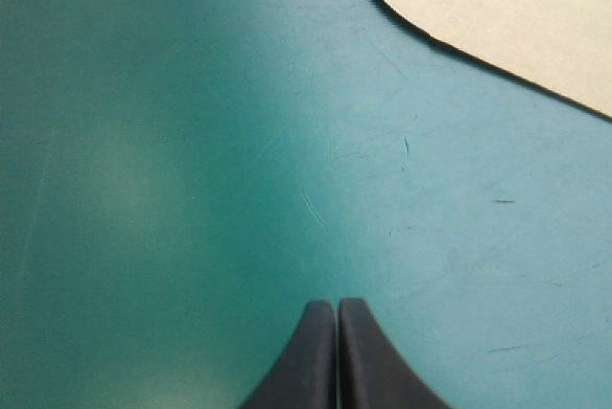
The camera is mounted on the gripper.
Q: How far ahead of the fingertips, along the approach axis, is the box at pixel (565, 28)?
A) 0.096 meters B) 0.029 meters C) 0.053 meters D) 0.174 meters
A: D) 0.174 meters
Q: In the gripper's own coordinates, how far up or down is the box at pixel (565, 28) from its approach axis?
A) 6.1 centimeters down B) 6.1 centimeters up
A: B) 6.1 centimeters up
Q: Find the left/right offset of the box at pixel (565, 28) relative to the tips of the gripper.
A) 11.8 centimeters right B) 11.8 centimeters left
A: A) 11.8 centimeters right
